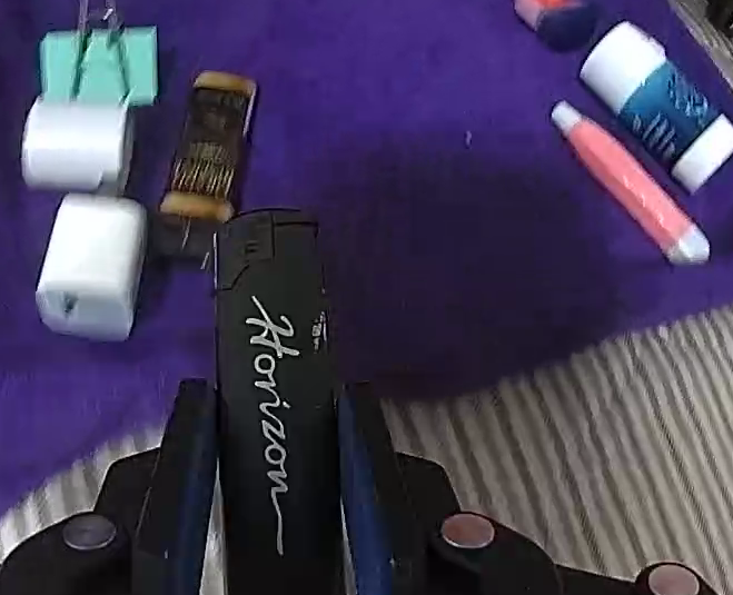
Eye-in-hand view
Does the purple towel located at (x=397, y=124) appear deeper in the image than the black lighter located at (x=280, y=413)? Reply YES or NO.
YES

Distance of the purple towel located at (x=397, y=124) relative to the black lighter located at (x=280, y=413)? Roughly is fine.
17 cm

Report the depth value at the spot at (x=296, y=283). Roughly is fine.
13 cm

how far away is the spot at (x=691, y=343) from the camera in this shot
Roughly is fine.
25 cm

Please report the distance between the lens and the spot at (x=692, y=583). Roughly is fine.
7 cm

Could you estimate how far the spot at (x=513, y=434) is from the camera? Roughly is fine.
22 cm

